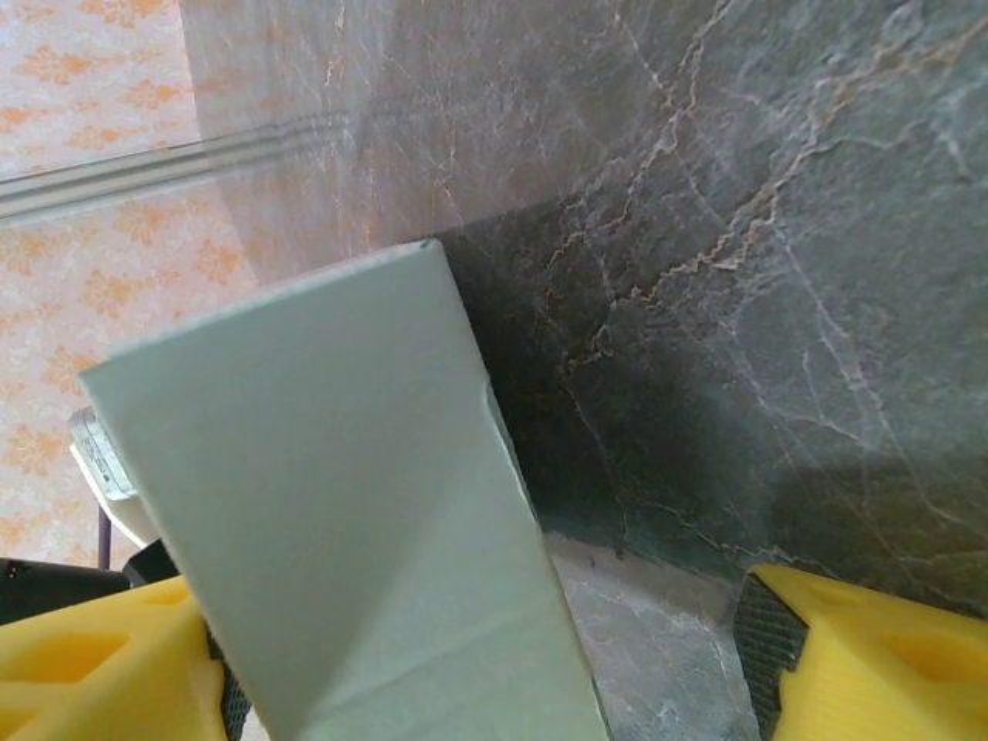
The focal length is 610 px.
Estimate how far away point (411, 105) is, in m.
0.159
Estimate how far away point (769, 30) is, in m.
0.068
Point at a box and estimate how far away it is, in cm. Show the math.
Location: (340, 525)
Endpoints: (198, 600), (523, 484)
Span in the image = √((523 - 198)² + (600 - 484)²) = 345 px
Real span ≈ 4.4 cm
Depth = focal length · real span / span in the image = 610 · 4.4 / 345 = 7.8 cm
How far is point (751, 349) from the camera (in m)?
0.088
